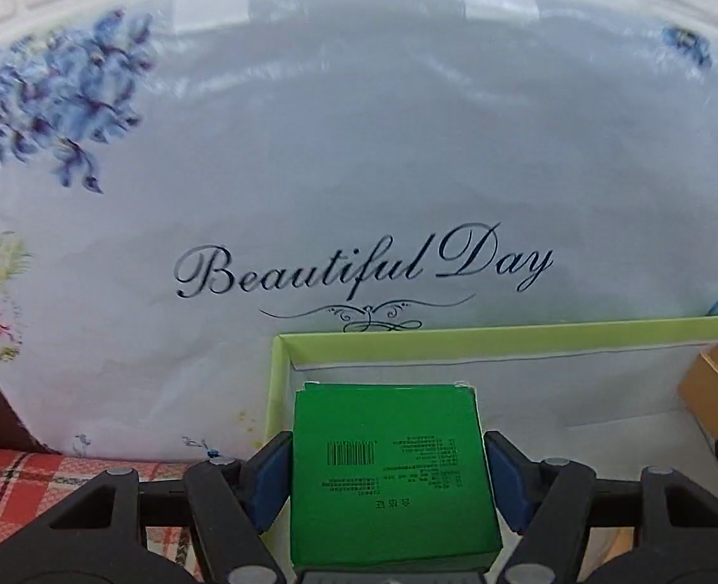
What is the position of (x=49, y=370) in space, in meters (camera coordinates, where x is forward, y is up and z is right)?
(0.231, -0.042, -0.183)

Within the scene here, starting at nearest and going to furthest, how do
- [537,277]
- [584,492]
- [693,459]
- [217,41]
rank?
[584,492]
[217,41]
[537,277]
[693,459]

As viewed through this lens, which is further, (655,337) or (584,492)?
(655,337)

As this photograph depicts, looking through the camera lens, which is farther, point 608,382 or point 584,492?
point 608,382

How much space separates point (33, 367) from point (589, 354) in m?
0.32

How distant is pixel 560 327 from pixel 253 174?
0.535 ft

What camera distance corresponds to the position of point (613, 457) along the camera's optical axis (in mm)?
248

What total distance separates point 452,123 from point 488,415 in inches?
6.37

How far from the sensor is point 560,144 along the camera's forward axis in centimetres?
17.9

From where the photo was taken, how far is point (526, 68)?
0.16 m

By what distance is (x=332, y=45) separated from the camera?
0.16 metres

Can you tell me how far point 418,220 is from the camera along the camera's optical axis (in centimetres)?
19.6

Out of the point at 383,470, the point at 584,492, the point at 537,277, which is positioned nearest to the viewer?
the point at 584,492

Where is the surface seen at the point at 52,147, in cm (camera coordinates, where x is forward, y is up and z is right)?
(16.5, 6.4, -13.2)

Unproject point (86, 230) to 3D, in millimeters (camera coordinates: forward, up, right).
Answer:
(187, 30, -124)

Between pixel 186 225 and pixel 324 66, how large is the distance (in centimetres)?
8.7

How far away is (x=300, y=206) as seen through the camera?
190mm

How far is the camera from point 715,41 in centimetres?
15.3

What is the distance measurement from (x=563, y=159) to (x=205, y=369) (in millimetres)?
202

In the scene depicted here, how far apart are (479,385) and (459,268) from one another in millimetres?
70

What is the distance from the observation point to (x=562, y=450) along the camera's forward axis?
253 millimetres

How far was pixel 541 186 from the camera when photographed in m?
0.19

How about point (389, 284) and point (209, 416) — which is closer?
point (389, 284)
